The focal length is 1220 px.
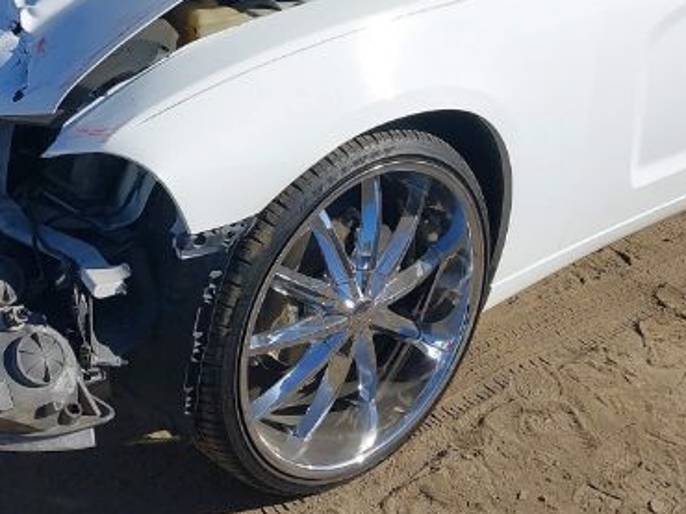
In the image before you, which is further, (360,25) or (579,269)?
(579,269)

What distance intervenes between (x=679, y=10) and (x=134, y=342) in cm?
171

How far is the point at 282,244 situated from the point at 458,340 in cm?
74

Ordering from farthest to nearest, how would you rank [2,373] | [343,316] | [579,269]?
[579,269]
[343,316]
[2,373]

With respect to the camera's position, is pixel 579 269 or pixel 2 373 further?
pixel 579 269

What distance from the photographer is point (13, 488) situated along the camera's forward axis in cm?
287

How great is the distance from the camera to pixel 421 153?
2677 millimetres

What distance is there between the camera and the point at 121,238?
2505 mm

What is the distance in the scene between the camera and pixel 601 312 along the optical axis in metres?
3.75

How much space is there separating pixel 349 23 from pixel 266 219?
462mm

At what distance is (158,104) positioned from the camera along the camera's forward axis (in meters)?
2.30

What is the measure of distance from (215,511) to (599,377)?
1176 millimetres

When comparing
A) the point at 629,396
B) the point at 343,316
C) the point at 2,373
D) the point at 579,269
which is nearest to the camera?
the point at 2,373

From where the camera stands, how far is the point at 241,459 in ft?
8.71

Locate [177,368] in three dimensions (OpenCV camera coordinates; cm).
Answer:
(-34, 22, 251)

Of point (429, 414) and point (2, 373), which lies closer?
point (2, 373)

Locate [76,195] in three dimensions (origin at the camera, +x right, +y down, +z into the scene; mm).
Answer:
(-569, -132, 2607)

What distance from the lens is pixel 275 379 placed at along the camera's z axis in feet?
9.31

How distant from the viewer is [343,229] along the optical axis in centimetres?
273

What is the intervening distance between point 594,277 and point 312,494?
4.82 feet

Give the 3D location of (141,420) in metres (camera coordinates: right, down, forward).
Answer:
(-0.50, 0.40, 3.11)

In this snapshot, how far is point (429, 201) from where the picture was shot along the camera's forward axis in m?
2.86

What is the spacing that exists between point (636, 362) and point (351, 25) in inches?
58.7
